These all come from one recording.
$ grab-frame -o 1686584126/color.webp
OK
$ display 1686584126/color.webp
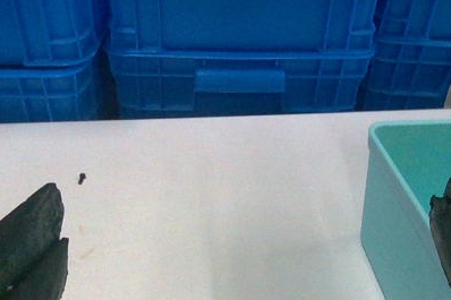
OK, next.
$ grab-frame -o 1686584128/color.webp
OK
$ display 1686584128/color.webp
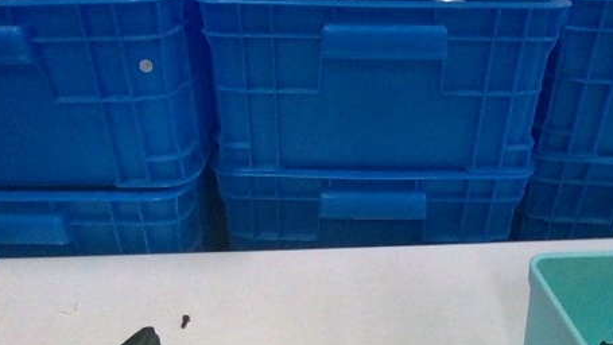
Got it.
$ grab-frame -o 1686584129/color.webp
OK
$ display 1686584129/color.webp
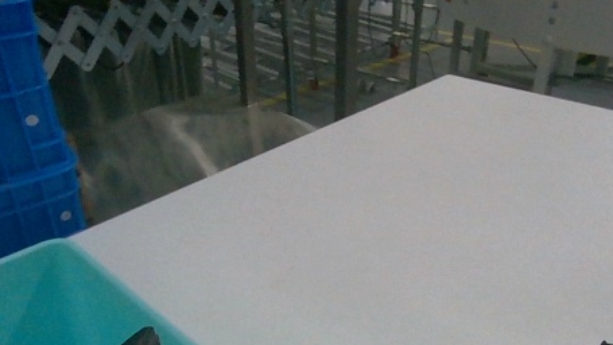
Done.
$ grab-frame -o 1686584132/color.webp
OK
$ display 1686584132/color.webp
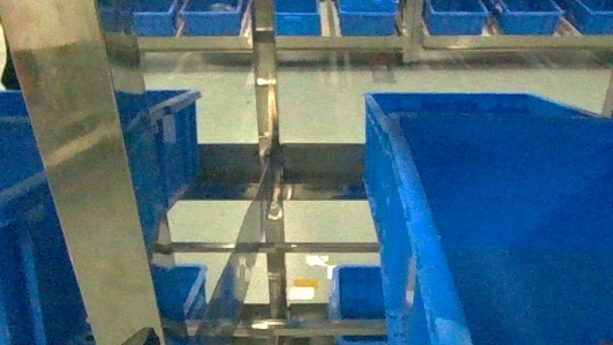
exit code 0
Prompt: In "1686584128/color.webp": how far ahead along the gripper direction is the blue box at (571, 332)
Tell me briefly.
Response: 4.7 inches along the approach axis.

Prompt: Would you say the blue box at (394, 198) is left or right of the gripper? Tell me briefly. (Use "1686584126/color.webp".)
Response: Right, no doubt.

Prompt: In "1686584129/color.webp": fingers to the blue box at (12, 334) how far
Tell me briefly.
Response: 13.0 inches, roughly.

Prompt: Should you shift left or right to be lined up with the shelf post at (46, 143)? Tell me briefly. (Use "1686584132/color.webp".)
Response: Left, as far as I can tell.

